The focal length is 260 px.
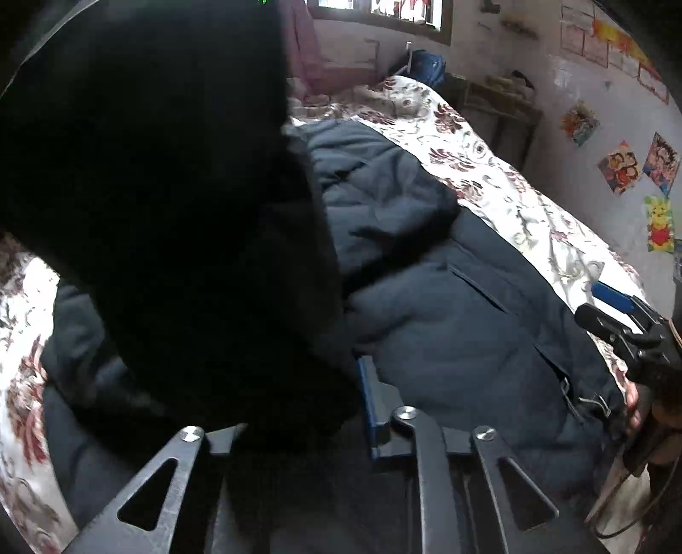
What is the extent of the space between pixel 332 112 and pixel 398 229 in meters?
0.771

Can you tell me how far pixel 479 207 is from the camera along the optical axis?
43.2 cm

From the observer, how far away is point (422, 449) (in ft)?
0.198

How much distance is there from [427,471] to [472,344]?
0.435 ft

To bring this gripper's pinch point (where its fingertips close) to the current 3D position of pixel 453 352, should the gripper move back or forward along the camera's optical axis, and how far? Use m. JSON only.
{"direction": "forward", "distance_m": 0.030}

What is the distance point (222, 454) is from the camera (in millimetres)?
66

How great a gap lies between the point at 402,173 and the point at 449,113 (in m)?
0.784

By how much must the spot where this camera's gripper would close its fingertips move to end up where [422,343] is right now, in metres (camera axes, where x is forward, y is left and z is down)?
(0.040, -0.058, -0.002)

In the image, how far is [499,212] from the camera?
421mm

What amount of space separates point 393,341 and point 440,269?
0.287 feet

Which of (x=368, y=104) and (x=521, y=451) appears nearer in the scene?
(x=521, y=451)

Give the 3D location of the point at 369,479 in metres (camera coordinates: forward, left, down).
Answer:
(0.123, -0.018, 0.105)

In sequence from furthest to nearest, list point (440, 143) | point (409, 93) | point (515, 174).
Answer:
point (409, 93)
point (440, 143)
point (515, 174)

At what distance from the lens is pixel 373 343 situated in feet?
0.588

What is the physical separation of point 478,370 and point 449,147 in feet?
2.687

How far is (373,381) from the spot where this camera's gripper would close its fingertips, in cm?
3.4

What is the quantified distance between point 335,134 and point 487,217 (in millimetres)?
308

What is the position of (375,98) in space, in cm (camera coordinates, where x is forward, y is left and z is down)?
(87.4, -16.1, -83.0)

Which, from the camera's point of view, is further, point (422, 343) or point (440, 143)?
point (440, 143)

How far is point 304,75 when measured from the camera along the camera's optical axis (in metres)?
0.826

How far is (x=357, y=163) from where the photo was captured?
0.289m

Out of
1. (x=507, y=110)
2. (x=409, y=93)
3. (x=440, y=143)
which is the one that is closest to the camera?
(x=440, y=143)

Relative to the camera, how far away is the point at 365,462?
131 mm

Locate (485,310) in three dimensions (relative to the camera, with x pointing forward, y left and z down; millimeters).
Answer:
(187, -119, 13)

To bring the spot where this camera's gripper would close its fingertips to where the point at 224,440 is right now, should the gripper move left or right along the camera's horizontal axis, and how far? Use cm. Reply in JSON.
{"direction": "left", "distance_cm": 3.8}

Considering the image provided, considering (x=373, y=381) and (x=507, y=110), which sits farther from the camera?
(x=507, y=110)

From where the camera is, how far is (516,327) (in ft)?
0.613
